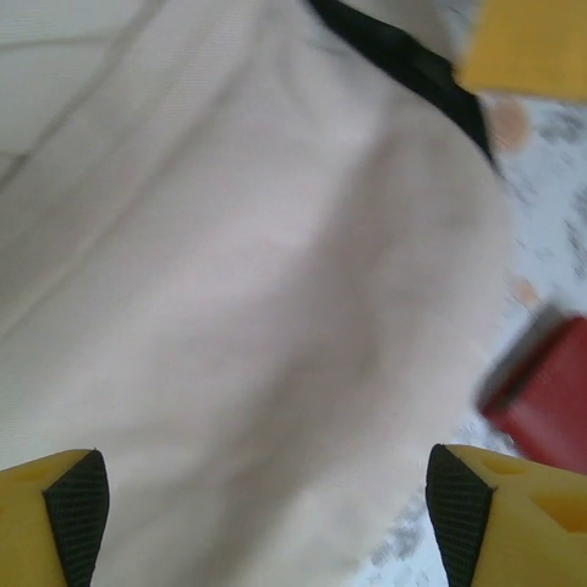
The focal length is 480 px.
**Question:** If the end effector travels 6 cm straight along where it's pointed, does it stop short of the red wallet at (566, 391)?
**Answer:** Yes

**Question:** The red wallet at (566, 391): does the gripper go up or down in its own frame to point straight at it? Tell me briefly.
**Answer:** Shift down.

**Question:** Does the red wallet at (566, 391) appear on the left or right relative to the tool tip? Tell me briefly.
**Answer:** From what I can see, right.

